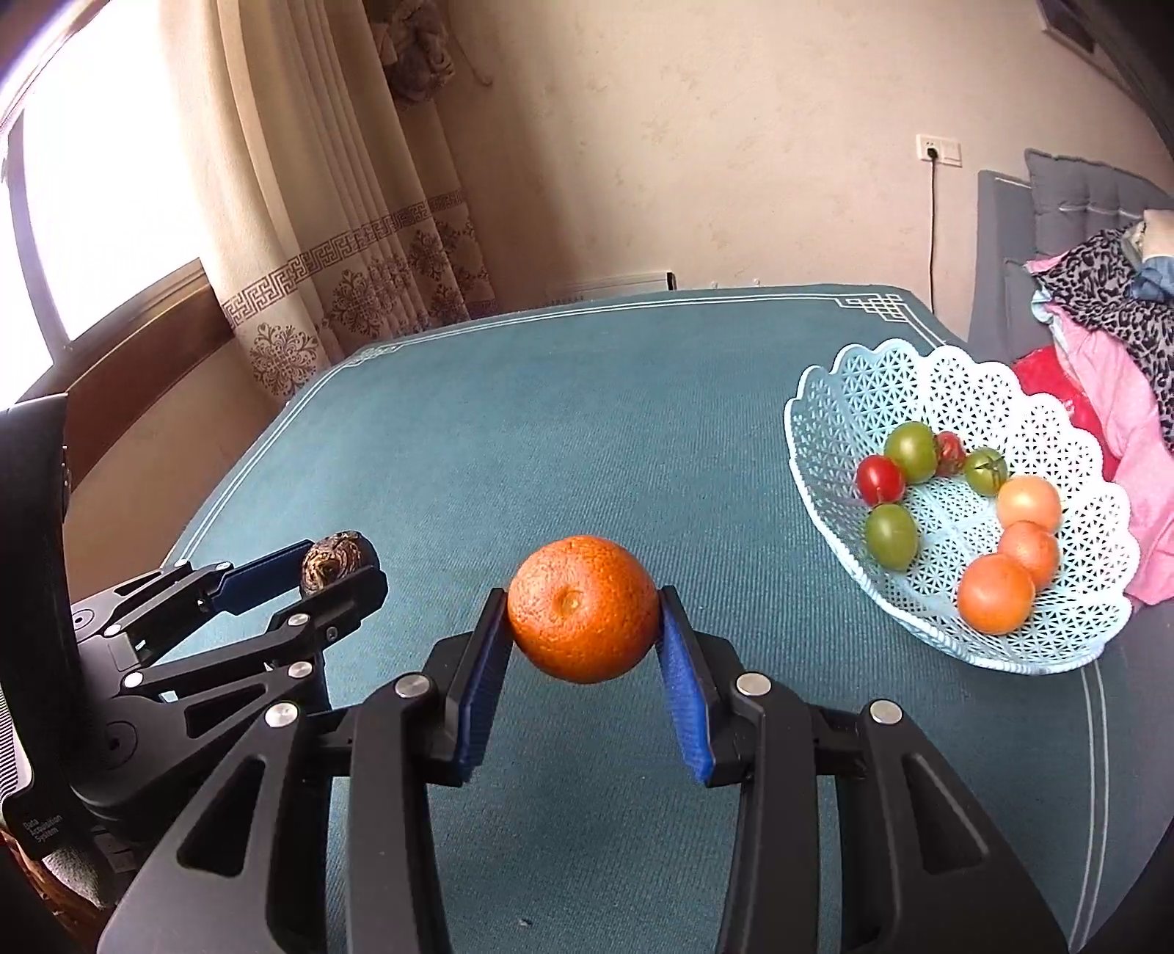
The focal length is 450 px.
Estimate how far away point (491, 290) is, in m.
1.374
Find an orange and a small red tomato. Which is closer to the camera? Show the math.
Orange: pixel (585, 604), depth ≈ 9.8 cm
Small red tomato: pixel (878, 478), depth ≈ 19.3 cm
Depths: 9.8 < 19.3
Answer: orange
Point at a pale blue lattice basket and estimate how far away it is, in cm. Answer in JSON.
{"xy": [841, 415], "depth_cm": 22.0}
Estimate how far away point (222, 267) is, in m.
0.480
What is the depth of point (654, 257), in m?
1.265
